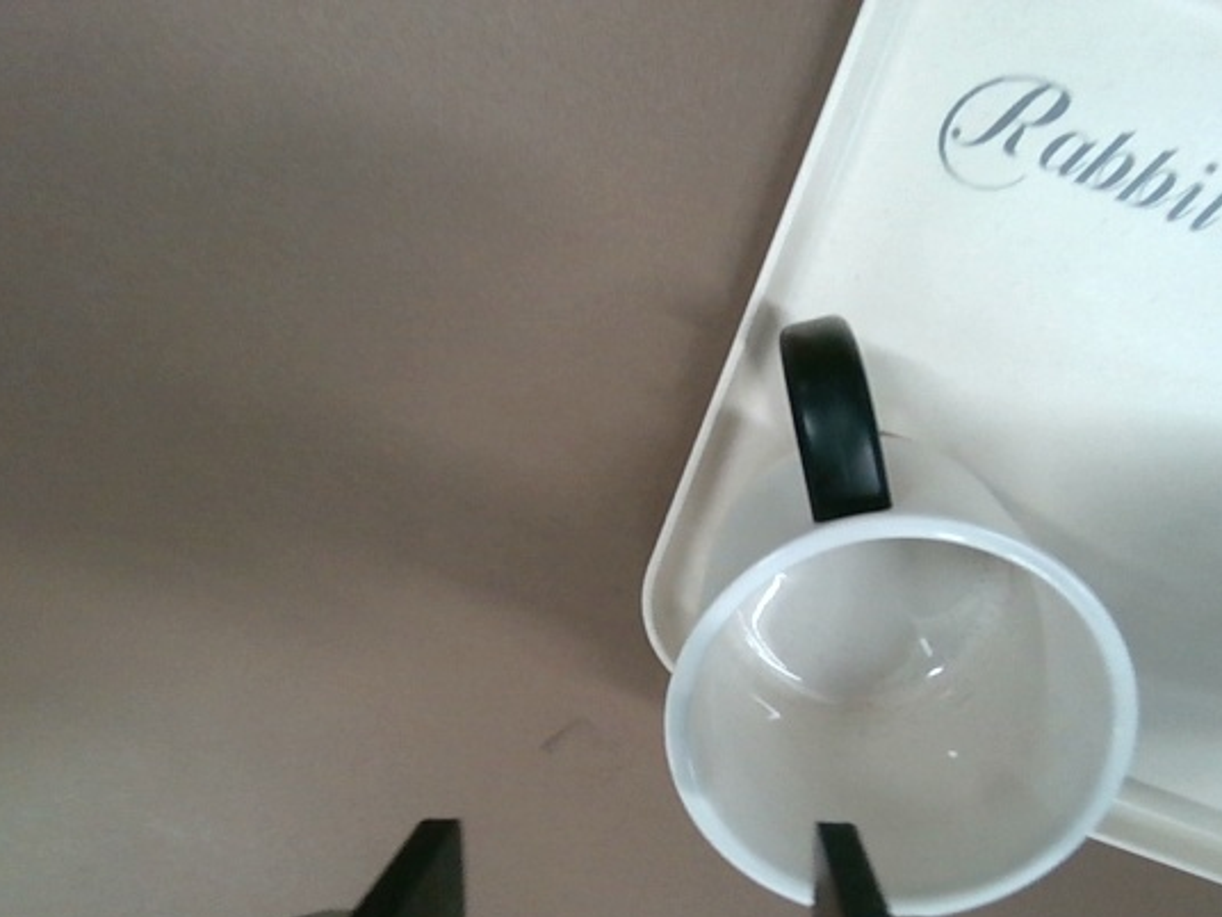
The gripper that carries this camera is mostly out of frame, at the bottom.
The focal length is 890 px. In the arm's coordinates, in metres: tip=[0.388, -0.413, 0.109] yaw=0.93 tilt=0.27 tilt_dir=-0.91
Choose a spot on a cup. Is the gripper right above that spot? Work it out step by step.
Cup: at (894, 671)
Where the gripper would land: (680, 645)
Offset right in the image ≈ 0.064 m
Offset up in the image ≈ -0.012 m
Image right, in the arm's axes = (cos(yaw), sin(yaw)) = (cos(0.93), sin(0.93)) = (0.598, 0.802)
Image up, in the arm's axes = (-sin(yaw), cos(yaw)) = (-0.802, 0.598)
Move = offset right × image right + offset up × image up = 0.064 × (0.598, 0.802) + (-0.012) × (-0.802, 0.598) = (0.048, 0.044) m
Goal = tip + move = (0.388, -0.413) + (0.048, 0.044) = (0.436, -0.369) m
Length of the move = √(0.048² + 0.044²) = 0.065 m
Lined up (within 0.02 m)? 0.065 ≥ 0.02, so no
